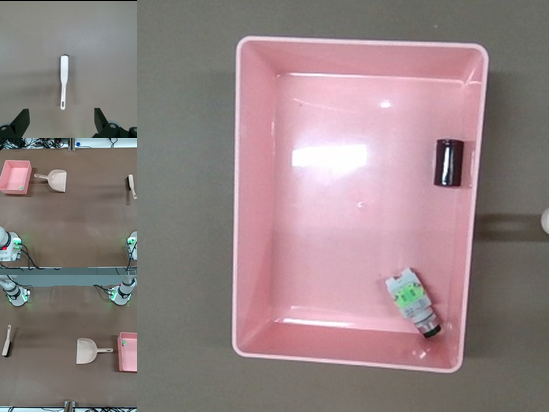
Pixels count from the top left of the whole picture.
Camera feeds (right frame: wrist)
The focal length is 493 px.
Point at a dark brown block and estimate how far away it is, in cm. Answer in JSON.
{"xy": [446, 164], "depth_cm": 54.5}
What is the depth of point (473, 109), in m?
0.50
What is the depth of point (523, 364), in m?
0.60
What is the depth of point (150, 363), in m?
0.63
